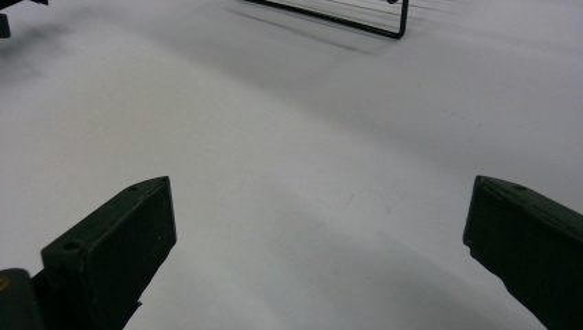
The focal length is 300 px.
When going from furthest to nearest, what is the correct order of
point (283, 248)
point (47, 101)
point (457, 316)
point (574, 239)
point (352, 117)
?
point (47, 101), point (352, 117), point (283, 248), point (457, 316), point (574, 239)

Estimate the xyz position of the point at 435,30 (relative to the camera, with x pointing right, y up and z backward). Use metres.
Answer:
(0.108, 0.101, -0.223)

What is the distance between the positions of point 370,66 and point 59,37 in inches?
14.47

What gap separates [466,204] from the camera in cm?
13.5

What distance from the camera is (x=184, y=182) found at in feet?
0.574

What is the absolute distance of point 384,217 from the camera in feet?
0.455

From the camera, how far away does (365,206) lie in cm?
14.4

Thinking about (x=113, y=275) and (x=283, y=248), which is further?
(x=283, y=248)

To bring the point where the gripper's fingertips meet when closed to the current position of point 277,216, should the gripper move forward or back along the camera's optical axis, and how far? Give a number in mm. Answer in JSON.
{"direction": "forward", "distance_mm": 37}

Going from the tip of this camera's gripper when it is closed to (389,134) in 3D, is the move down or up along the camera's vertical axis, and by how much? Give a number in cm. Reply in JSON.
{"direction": "up", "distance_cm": 2.4}

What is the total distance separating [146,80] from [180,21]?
4.00 inches

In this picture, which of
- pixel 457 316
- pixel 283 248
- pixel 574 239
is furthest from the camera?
pixel 283 248

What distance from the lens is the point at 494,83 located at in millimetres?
179

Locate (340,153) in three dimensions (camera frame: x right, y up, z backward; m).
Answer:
(0.028, 0.006, -0.167)

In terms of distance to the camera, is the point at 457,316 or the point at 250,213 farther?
the point at 250,213

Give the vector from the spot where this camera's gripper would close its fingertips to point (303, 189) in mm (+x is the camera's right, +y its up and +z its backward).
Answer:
(-2, -6, -45)

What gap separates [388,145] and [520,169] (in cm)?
6.2

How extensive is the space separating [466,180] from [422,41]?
0.124 metres

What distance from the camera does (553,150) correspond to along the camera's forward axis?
144mm

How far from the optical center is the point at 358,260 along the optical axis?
0.424ft

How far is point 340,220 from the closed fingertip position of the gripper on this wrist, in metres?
0.039

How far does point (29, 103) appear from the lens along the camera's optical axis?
0.873ft

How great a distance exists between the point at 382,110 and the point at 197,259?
13.3 cm

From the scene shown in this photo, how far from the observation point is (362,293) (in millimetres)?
121

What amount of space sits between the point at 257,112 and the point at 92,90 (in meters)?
0.165

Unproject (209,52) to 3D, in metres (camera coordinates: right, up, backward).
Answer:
(-0.072, 0.099, -0.263)

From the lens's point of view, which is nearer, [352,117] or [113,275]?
[113,275]
